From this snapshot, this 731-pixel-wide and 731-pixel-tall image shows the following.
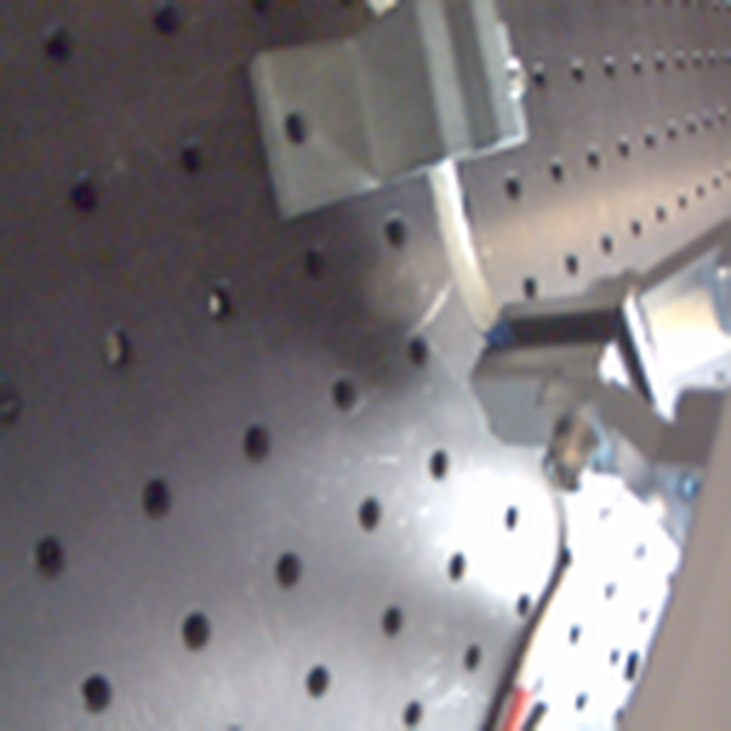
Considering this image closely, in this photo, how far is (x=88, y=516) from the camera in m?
0.11

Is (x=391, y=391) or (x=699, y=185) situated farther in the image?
(x=699, y=185)

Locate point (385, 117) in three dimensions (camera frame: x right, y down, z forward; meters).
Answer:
(0.003, -0.045, 0.138)

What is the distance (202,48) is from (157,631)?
0.314 ft

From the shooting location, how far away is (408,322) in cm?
15.6

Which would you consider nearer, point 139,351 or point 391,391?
point 139,351

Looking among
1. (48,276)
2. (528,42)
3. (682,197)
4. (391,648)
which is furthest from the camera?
(682,197)

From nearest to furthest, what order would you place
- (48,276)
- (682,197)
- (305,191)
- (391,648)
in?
(48,276)
(305,191)
(391,648)
(682,197)

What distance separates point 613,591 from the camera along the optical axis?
223 millimetres

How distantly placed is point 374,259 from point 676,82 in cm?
19.8

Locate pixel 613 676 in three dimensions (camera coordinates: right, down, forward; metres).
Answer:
(0.102, 0.097, 0.226)

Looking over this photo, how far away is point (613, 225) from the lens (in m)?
0.21

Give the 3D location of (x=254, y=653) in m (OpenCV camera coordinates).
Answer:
(-0.027, 0.049, 0.132)

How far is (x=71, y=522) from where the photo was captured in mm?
108

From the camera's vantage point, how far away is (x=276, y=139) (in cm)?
12.9

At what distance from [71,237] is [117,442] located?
0.106 ft

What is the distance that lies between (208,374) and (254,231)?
26 mm

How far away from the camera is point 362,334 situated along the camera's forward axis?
148 mm

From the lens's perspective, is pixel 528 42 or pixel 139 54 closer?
pixel 139 54

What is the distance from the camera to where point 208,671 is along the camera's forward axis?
4.93 inches

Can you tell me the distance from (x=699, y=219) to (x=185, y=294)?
252mm

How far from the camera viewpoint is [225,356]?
0.418 ft

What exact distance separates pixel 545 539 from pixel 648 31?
177 mm
